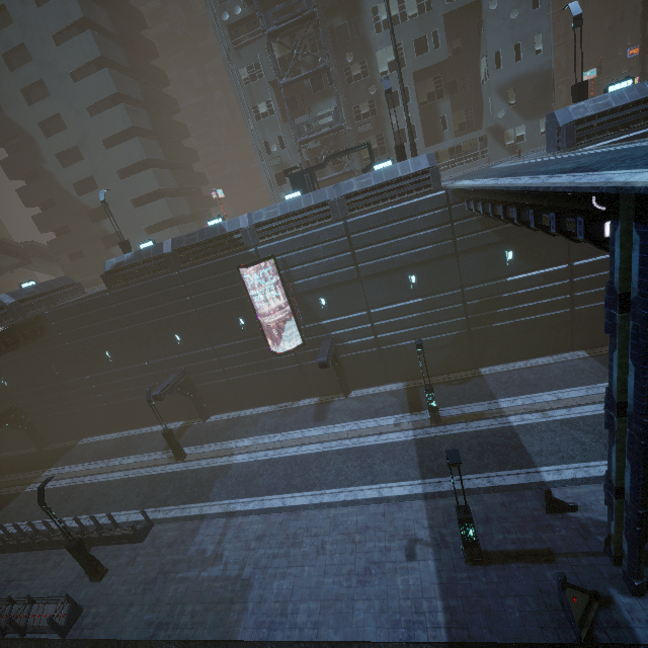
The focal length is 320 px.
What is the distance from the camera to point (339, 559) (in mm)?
13320

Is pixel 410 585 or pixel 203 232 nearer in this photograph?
pixel 410 585

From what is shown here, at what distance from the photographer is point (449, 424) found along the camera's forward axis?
60.3 ft

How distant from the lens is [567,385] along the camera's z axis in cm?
1841

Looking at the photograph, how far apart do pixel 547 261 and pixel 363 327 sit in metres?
11.6

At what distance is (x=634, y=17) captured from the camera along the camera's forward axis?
4241 centimetres

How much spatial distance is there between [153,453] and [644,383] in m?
27.9

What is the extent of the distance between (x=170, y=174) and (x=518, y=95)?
115 ft

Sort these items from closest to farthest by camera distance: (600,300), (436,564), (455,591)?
(455,591)
(436,564)
(600,300)

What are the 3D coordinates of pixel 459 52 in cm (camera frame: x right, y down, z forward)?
(1270, -2554, 3044)

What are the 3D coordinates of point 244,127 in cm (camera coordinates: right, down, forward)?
(-1479, -3664, 6028)

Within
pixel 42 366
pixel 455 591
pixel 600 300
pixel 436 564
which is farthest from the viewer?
pixel 42 366

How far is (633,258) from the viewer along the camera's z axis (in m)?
6.62

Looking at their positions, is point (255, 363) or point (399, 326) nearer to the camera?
point (399, 326)

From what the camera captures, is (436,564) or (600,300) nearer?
(436,564)

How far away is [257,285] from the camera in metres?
21.9

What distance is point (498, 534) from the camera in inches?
489

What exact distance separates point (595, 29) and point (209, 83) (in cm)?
6091

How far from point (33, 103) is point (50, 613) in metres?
44.0

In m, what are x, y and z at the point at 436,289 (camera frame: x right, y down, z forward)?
(7.19, -2.23, 20.64)

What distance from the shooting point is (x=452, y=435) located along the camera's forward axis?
17.5 meters

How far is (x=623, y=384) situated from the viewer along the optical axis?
8094 mm

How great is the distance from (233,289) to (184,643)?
1767 centimetres
